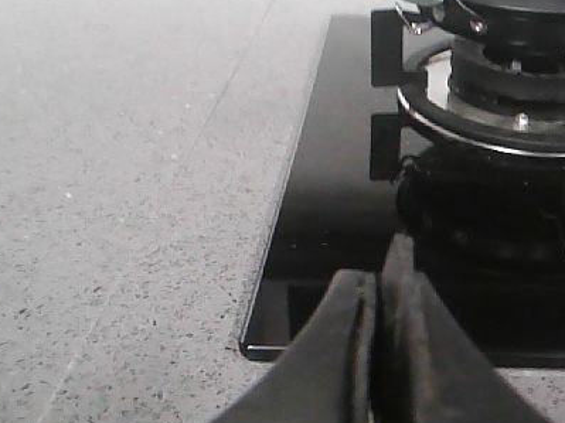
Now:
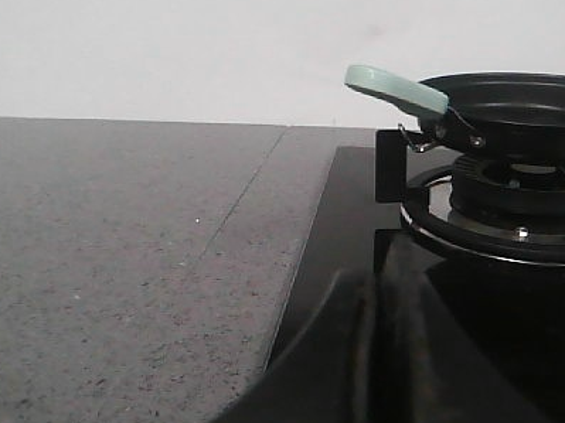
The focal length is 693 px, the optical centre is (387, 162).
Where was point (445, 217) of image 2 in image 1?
[443, 102]
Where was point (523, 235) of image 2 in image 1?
[523, 123]
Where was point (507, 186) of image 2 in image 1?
[509, 69]
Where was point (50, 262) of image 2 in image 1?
[38, 155]
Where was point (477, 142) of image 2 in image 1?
[478, 27]
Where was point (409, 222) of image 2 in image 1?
[407, 108]
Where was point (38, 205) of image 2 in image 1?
[22, 89]
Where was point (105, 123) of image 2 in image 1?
out of view
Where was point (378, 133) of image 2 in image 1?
[373, 14]
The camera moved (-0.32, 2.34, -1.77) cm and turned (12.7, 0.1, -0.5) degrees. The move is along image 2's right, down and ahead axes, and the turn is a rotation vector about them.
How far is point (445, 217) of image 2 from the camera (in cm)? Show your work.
In image 1: (443, 102)
Lens distortion: small
With the camera's turn undone = (443, 102) rotated by (-12.7, -0.1, 0.5) degrees = (442, 257)
Shift in y = 257 − 217 = 40 px
Pixels from centre = 257 − 162 = 95 px
Depth = (focal length × move down − pixels from centre × move ahead) / shift = (693 × 2.34 − 95 × (-1.77)) / 40 = (1621.62 − (-168.15)) / 40 = 1789.77 / 40 = 44.7 cm
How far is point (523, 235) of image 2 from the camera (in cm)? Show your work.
In image 1: (523, 123)
Lens distortion: small
With the camera's turn undone = (523, 123) rotated by (-12.7, -0.1, 0.5) degrees = (523, 279)
Shift in y = 279 − 235 = 44 px
Pixels from centre = 279 − 162 = 117 px
Depth = (focal length × move down − pixels from centre × move ahead) / shift = (693 × 2.34 − 117 × (-1.77)) / 44 = (1621.62 − (-207.09)) / 44 = 1828.71 / 44 = 41.6 cm
